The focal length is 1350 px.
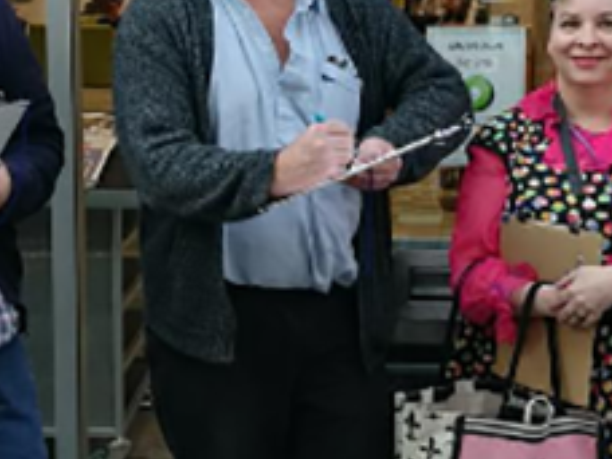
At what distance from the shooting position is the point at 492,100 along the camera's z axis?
3.27 metres

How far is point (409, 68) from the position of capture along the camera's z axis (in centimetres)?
250

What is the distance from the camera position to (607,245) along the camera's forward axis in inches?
96.4

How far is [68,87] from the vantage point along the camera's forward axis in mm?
3242

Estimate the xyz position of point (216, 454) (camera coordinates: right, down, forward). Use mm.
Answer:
(-165, 417, 2505)

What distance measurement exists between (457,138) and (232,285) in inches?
19.3

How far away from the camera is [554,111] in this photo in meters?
2.54

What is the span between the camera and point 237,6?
2411 millimetres

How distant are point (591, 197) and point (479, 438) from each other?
1.61 ft

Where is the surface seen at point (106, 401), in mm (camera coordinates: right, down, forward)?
(-604, 522, 4138)

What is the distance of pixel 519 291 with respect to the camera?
2420 mm

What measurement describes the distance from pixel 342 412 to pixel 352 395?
0.04 metres

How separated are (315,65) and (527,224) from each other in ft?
1.57

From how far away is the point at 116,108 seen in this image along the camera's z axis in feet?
7.78

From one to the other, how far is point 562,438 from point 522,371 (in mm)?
163

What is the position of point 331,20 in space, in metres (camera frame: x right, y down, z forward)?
(0.05, -0.38, 2.48)

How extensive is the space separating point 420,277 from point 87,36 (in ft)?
3.30

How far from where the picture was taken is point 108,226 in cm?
388
